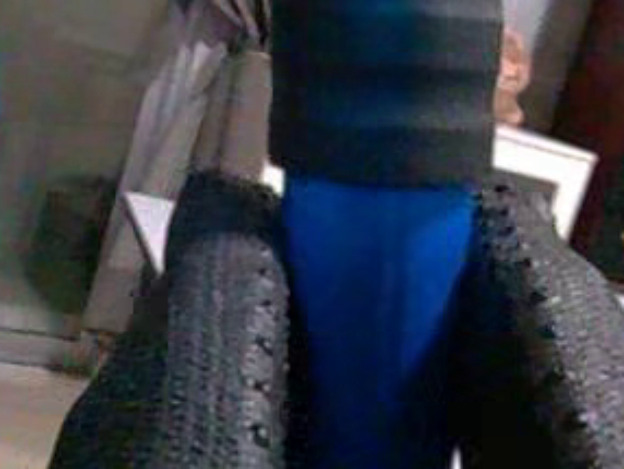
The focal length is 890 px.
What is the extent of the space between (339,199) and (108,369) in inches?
0.92

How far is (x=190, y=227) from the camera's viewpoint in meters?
0.08

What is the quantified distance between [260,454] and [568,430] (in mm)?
22

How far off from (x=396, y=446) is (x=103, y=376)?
0.03 metres

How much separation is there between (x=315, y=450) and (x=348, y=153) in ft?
0.09

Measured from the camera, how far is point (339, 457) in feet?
0.27

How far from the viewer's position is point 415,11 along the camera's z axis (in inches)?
2.85

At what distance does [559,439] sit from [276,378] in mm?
21

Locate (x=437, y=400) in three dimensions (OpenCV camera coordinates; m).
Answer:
(0.011, 0.015, 0.082)

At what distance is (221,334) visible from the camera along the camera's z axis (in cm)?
6.7

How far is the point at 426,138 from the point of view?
7.4 centimetres

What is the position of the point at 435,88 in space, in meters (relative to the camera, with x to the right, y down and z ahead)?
(0.010, -0.013, 0.074)

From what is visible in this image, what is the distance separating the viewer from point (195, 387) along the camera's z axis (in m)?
0.06

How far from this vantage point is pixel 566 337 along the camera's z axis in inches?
2.79

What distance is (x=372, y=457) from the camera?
0.271ft

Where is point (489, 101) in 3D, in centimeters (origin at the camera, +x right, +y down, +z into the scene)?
(1.7, -1.3, 8.2)

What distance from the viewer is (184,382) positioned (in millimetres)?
63

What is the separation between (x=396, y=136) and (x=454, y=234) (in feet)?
0.03
